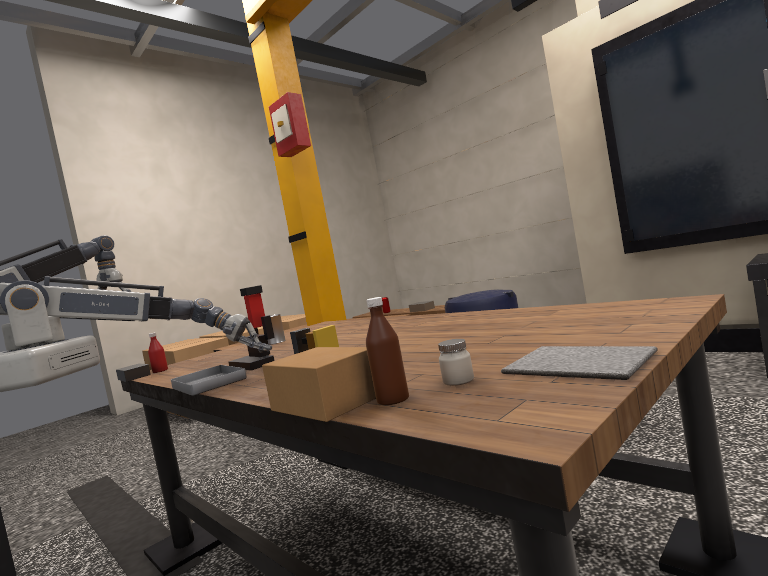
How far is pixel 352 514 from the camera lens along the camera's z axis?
2104 millimetres

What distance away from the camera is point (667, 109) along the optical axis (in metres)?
3.400

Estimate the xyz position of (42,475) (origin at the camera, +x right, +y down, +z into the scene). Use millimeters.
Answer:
(-2732, 1500, 3533)

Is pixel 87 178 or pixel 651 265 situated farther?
pixel 87 178

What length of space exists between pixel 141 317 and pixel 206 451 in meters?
2.394

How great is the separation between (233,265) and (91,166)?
2.042 m

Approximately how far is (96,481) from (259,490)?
1.485 meters

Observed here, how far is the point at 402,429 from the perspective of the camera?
2.496 feet

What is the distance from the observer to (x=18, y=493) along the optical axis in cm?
323.2

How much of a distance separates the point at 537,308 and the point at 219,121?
19.843 feet

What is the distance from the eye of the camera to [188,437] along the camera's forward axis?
3.803 m

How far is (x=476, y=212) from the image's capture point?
7.129 metres

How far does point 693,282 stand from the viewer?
3575 mm

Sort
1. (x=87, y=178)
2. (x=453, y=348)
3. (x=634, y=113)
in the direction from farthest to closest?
1. (x=87, y=178)
2. (x=634, y=113)
3. (x=453, y=348)

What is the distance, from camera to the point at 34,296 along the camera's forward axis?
1.173m

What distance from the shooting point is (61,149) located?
504.4cm

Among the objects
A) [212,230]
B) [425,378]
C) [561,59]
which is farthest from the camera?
[212,230]

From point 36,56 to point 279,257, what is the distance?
12.012 feet

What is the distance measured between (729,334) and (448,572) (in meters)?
3.029

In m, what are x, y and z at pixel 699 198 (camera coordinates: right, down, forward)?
(2.395, -0.680, 3.353)

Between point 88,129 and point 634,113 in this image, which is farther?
point 88,129

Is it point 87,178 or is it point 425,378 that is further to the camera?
point 87,178

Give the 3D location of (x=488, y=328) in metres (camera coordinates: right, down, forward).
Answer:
(0.366, 0.142, 1.546)
